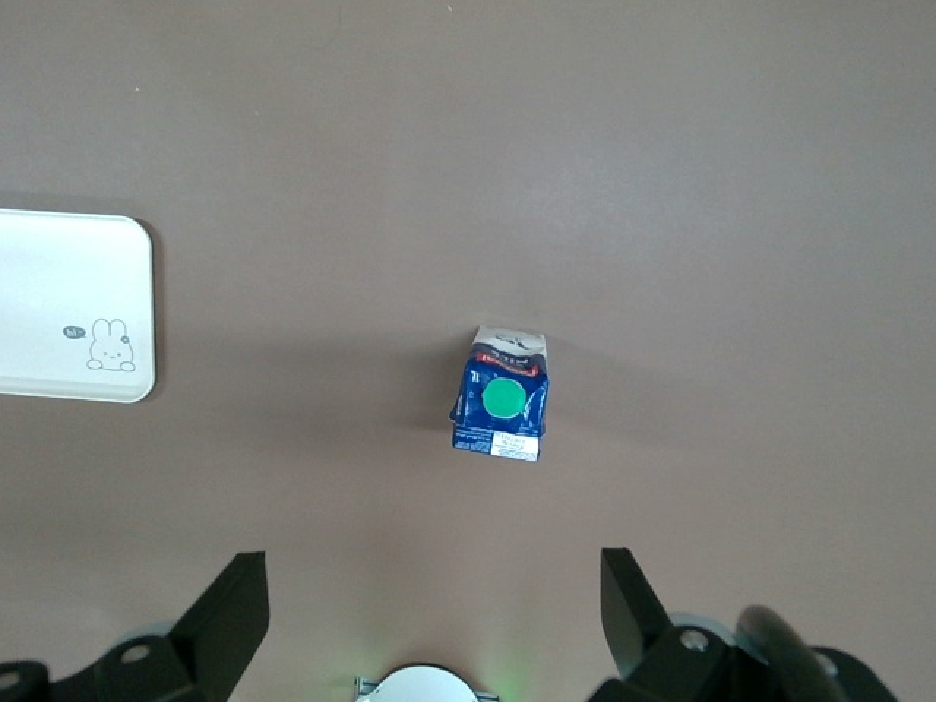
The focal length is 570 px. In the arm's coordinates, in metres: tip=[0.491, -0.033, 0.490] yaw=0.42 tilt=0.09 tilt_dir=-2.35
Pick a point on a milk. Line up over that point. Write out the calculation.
Milk: at (500, 402)
Spot straight below the gripper: (484, 371)
Error right in the picture ~ 0.014 m
Error up in the picture ~ -0.024 m
Picture right, in the arm's axes = (cos(yaw), sin(yaw)) = (cos(0.42), sin(0.42)) = (0.913, 0.408)
Picture up, in the arm's axes = (-sin(yaw), cos(yaw)) = (-0.408, 0.913)
Move = error right * picture right + error up * picture up = 0.014 * (0.913, 0.408) + (-0.024) * (-0.408, 0.913) = (0.023, -0.016) m
Goal = tip + move = (0.491, -0.033) + (0.023, -0.016) = (0.514, -0.049) m
Length of the move = sqrt(0.023**2 + (-0.016)**2) = 0.028 m
Lined up already (within 0.02 m)? 0.028 >= 0.02, so no
